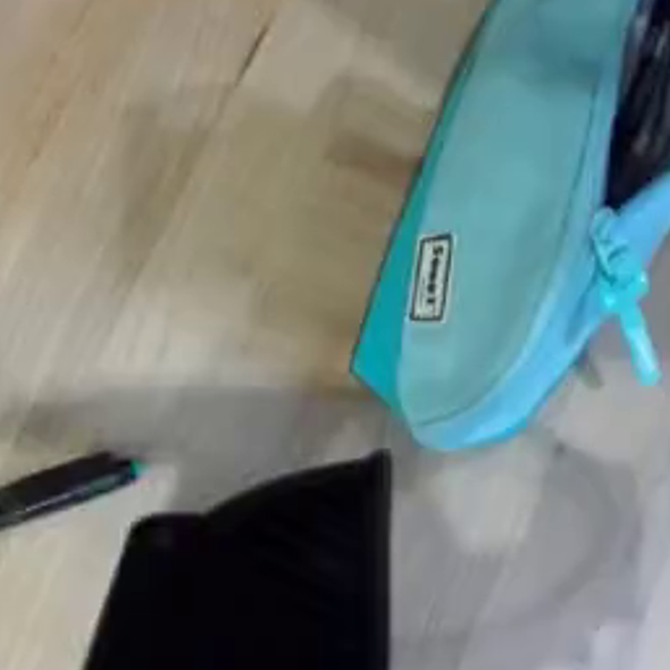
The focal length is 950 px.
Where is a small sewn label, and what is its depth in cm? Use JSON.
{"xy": [434, 262], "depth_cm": 35.5}
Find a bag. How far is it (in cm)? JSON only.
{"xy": [624, 66], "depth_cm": 33.5}
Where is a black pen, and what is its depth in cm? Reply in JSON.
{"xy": [56, 488], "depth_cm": 36.2}
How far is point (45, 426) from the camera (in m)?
0.372
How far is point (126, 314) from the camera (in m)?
0.380
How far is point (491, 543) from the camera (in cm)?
39.3
